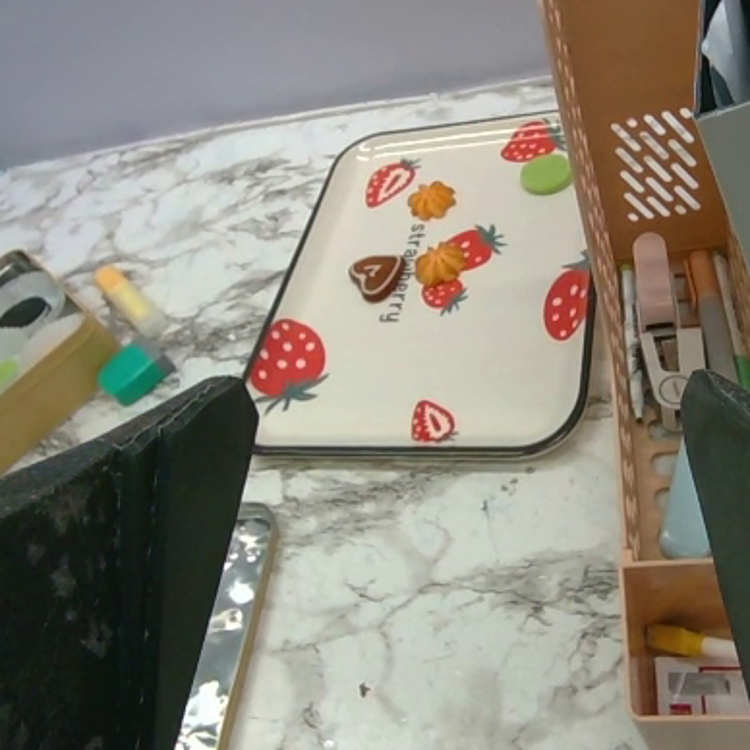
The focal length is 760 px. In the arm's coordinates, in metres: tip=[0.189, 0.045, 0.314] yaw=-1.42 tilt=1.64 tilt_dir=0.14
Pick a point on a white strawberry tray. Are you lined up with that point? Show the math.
White strawberry tray: at (464, 368)
Going straight down, the gripper lands at: (620, 704)
Offset right in the picture: about -0.093 m
Offset up in the picture: about 0.249 m
Picture right, in the arm's axes = (cos(yaw), sin(yaw)) = (cos(-1.42), sin(-1.42)) = (0.150, -0.989)
Picture up, in the arm's axes = (-sin(yaw), cos(yaw)) = (0.989, 0.150)
Move = offset right * picture right + offset up * picture up = -0.093 * (0.150, -0.989) + 0.249 * (0.989, 0.150) = (0.232, 0.129) m
Target = tip + move = (0.189, 0.045) + (0.232, 0.129) = (0.421, 0.174) m
Distance to move = sqrt(0.232^2 + 0.129^2) = 0.265 m
Lined up (within 0.02 m)? 0.265 >= 0.02, so no
